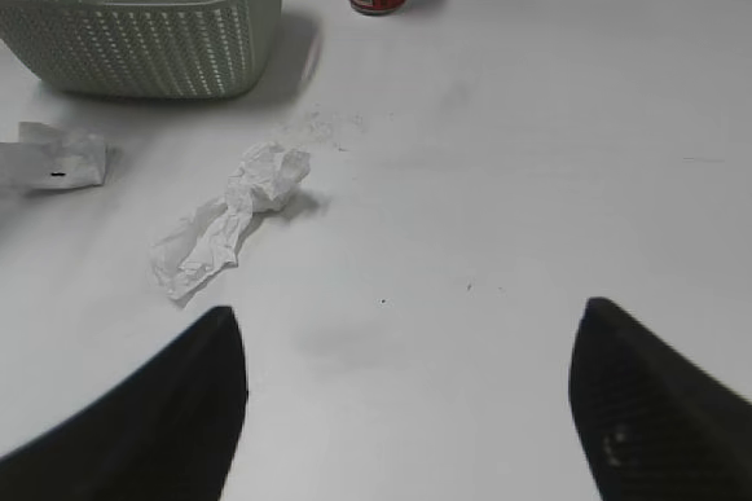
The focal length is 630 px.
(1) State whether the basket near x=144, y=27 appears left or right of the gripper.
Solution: Left.
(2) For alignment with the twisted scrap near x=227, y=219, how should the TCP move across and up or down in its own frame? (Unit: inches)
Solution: 4.5 inches left, 3.8 inches down.
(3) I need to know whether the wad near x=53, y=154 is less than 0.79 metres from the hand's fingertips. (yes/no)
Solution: Yes.
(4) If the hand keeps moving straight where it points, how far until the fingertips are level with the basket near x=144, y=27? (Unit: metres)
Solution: 0.339 metres.
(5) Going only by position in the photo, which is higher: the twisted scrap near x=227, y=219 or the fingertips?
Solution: The twisted scrap near x=227, y=219.
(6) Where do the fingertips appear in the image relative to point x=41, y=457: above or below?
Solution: Above.
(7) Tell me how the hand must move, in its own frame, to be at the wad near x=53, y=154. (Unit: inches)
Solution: 9.4 inches left, 2.6 inches down, 12.9 inches forward.
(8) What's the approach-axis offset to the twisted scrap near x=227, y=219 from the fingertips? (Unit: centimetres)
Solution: 28.0 centimetres.
